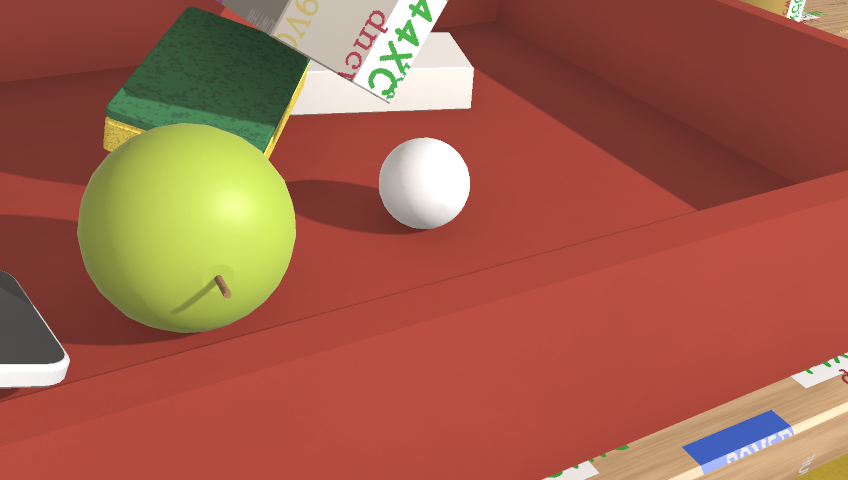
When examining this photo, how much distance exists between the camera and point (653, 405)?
259mm

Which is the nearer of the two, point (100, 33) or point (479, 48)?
point (100, 33)

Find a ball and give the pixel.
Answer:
(424, 183)

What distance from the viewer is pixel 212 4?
0.52 m

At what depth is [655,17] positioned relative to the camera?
481mm

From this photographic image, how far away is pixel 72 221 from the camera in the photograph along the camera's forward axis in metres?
0.36

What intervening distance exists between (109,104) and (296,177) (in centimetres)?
9.2

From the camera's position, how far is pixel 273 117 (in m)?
0.38

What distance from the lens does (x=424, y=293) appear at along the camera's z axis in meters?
0.20

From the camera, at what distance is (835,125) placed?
1.288ft

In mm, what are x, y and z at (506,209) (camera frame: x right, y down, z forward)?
(38, -14, 383)

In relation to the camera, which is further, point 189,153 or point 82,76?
point 82,76

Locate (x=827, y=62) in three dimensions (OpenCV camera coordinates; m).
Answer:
(0.191, -0.084, 0.389)

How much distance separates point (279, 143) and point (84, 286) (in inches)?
5.68

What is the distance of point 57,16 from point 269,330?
0.38 metres

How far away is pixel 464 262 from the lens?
34.3 centimetres

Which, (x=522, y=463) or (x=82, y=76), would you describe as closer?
(x=522, y=463)

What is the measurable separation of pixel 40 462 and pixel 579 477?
0.15 metres
